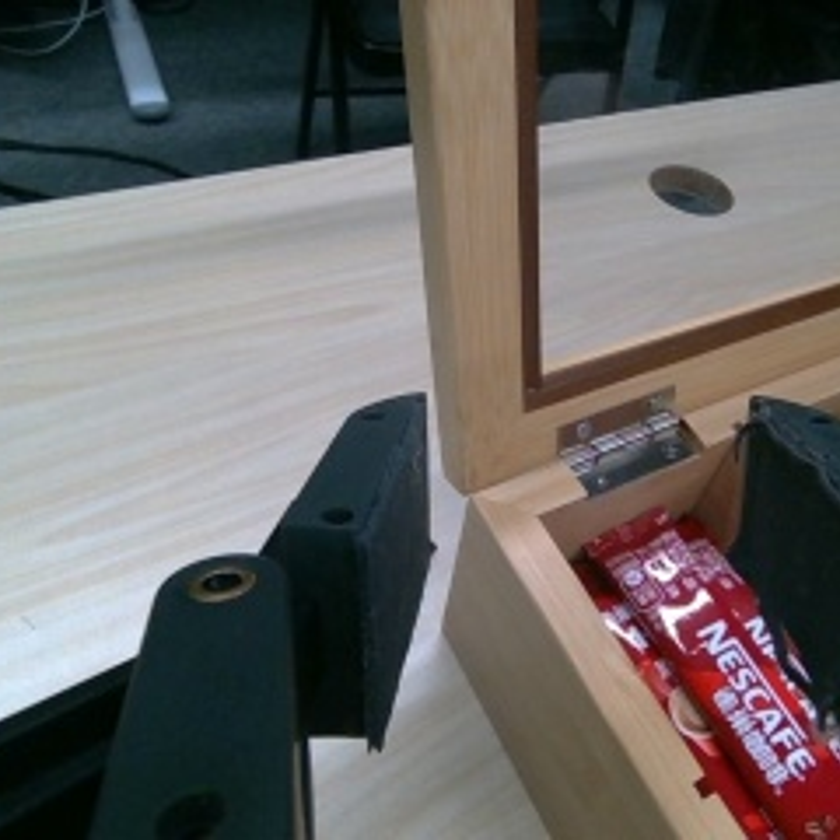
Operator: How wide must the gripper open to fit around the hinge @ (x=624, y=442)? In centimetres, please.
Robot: roughly 1.7 centimetres
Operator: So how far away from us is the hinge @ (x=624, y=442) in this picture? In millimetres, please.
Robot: 201 millimetres or so.
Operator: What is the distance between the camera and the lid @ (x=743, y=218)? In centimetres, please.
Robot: Close to 20.9 centimetres.
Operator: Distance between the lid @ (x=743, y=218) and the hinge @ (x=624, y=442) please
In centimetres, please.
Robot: Just about 7.0 centimetres.
